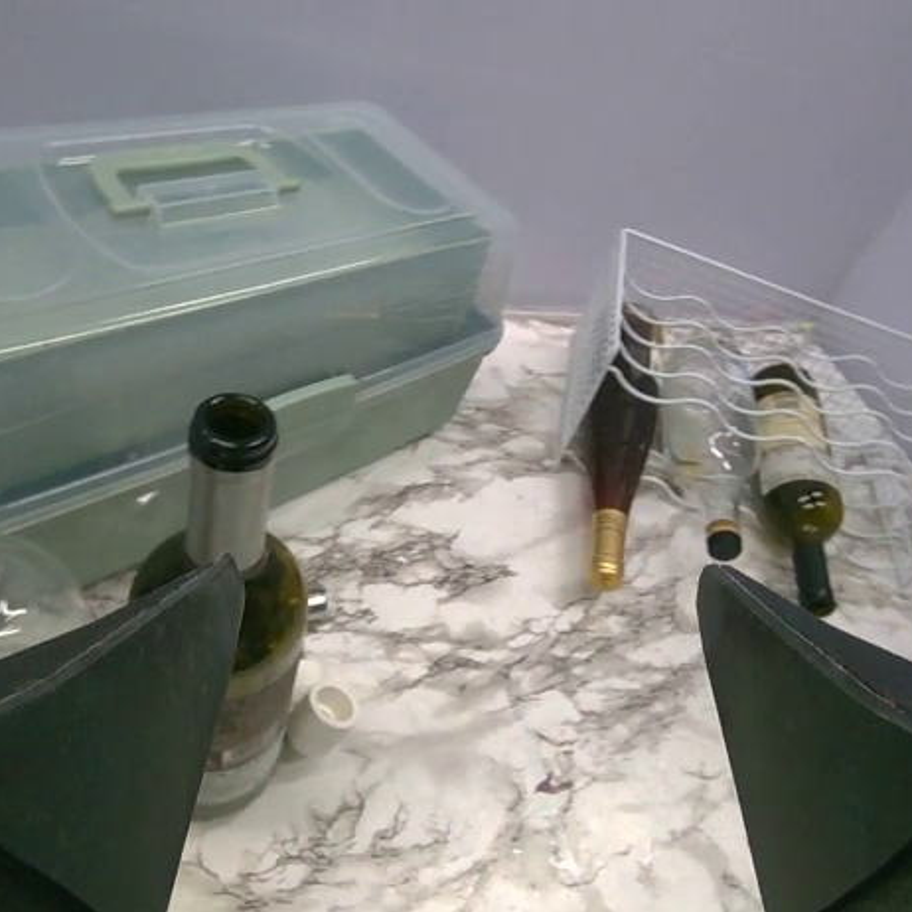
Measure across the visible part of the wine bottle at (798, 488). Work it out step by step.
Actual size ≈ 6.3 cm
Endpoints: (762, 496), (833, 482)
Size in pixels = √((833 - 762)² + (496 - 482)²) = 72 px
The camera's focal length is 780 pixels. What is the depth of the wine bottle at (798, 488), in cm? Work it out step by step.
Depth = focal length × actual size / size in pixels = 780 × 6.3 / 72 = 68.2 cm
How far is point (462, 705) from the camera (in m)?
0.534
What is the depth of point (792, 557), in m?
0.677
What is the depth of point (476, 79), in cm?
65.9
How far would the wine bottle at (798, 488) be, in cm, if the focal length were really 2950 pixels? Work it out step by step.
Depth = focal length × actual size / size in pixels = 2950 × 6.3 / 72 = 258.1 cm
